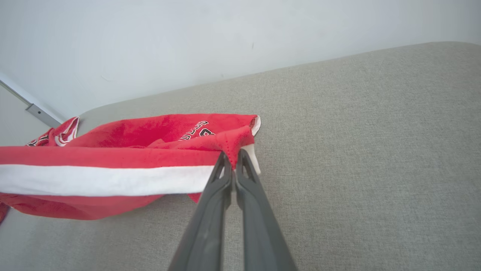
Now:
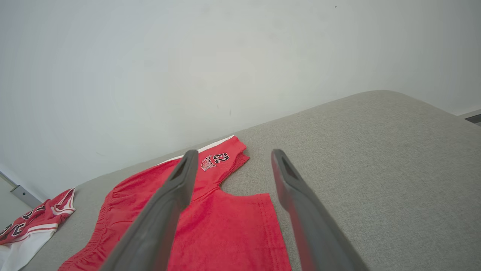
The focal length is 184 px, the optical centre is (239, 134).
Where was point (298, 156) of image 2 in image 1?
[333, 129]
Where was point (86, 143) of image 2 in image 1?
[89, 67]
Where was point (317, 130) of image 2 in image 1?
[366, 92]
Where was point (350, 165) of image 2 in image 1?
[405, 159]
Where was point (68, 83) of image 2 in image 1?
out of view
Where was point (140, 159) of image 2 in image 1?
[148, 90]
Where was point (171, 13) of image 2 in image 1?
out of view
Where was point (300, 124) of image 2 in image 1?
[344, 79]
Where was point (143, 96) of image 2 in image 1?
[144, 13]
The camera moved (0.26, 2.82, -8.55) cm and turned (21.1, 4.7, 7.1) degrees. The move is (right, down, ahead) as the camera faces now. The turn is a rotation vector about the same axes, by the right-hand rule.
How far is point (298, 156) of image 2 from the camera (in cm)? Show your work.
Match in image 1: (333, 129)
Lens distortion: small
With the camera's turn undone = (333, 129) rotated by (-21.1, -4.7, -7.1) degrees = (321, 187)
Shift in y = 187 - 156 = 31 px
Pixels from centre = 187 - 134 = 53 px
Depth = (focal length * move down - pixels from centre * move ahead) / shift = (184 * 2.82 - 53 * (-8.55)) / 31 = (518.88 - (-453.15)) / 31 = 972.03 / 31 = 31.4 cm
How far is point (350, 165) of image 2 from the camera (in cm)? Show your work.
Match in image 1: (405, 159)
Lens distortion: too large to triangulate
Depth by eye ≈ 26.9 cm
